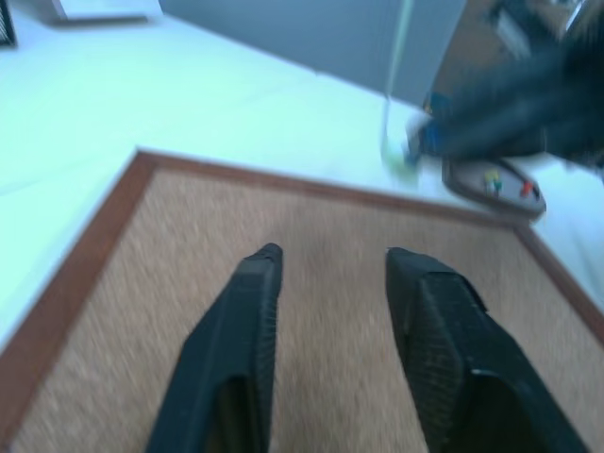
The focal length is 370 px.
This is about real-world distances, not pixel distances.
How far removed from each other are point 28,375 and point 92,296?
0.04m

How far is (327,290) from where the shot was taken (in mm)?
186

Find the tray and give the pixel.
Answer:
(472, 170)

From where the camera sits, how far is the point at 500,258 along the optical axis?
24.3 cm

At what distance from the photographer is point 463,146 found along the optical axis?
0.12 meters

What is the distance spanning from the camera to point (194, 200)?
0.720 ft

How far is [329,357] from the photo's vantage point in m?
0.16

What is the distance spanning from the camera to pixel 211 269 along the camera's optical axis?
0.591 ft

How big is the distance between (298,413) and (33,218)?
0.560 feet

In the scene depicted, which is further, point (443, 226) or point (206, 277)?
point (443, 226)

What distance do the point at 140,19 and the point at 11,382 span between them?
23.48 inches

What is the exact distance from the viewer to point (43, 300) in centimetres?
14.5

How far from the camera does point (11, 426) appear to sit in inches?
4.37

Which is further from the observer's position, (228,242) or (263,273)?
(228,242)

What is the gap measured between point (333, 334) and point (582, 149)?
0.383 feet

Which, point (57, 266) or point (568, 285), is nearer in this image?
point (57, 266)

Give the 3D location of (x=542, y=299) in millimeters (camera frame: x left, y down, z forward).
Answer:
(-141, 42, 217)

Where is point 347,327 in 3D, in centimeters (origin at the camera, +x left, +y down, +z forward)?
(-2.1, 4.5, 17.1)
